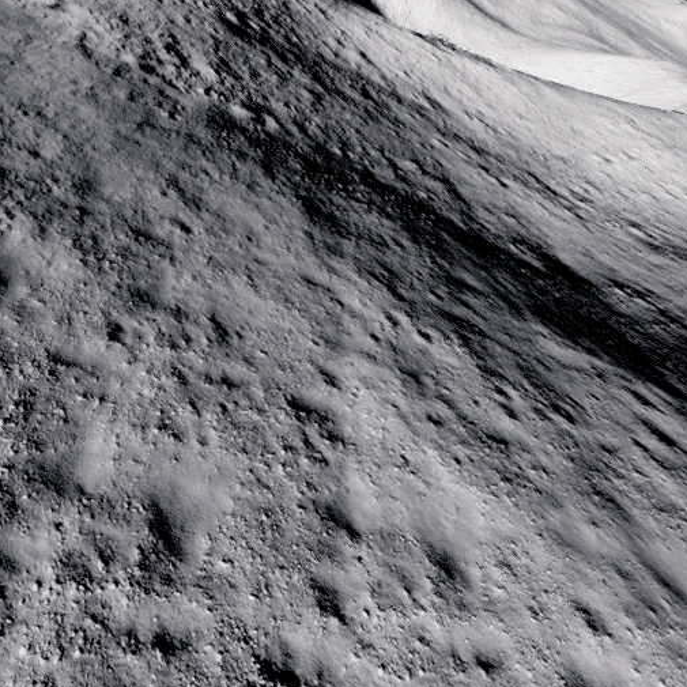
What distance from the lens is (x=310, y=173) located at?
1627cm

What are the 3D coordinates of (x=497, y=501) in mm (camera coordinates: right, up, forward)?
(2763, -2839, 7742)

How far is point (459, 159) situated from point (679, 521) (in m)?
22.5

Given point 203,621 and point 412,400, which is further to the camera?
point 412,400

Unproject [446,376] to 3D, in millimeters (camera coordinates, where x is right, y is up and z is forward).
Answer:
(2396, -760, 10066)

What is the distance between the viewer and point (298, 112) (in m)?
20.4

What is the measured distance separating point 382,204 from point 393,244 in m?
2.98

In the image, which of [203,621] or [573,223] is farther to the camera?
[573,223]

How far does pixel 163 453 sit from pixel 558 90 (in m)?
49.4

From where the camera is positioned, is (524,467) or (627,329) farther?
(627,329)

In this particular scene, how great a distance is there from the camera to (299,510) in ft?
22.1

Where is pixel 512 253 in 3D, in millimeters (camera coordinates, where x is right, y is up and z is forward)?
(6731, 3578, 17447)

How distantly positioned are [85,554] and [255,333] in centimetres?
494

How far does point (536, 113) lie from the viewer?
122 feet

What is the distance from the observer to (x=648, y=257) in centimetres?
2267

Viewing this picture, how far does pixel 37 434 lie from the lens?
251 inches

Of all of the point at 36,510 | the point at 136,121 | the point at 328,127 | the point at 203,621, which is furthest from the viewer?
the point at 328,127

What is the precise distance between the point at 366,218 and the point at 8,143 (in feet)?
32.9

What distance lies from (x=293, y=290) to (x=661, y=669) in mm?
9606

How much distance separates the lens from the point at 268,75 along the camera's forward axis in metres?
22.2

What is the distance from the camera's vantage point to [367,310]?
1113 centimetres

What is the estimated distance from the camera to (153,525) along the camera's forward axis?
5.96 meters

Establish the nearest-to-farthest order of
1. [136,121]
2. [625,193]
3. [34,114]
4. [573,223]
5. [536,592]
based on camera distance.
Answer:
[536,592] < [34,114] < [136,121] < [573,223] < [625,193]
